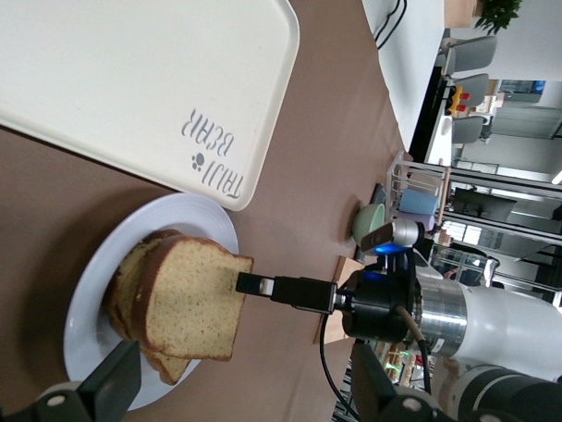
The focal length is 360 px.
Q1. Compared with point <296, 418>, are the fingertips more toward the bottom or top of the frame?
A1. top

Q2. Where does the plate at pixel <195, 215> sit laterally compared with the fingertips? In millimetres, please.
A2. left: 64 millimeters

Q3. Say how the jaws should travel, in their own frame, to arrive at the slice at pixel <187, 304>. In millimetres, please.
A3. left: 63 millimeters, then down: 22 millimeters, then forward: 154 millimeters

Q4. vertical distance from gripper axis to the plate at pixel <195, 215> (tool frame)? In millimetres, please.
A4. up: 56 millimeters

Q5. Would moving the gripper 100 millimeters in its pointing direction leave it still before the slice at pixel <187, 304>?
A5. yes

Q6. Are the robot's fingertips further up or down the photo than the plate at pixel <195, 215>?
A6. down

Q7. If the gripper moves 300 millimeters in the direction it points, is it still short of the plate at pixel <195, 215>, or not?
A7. no

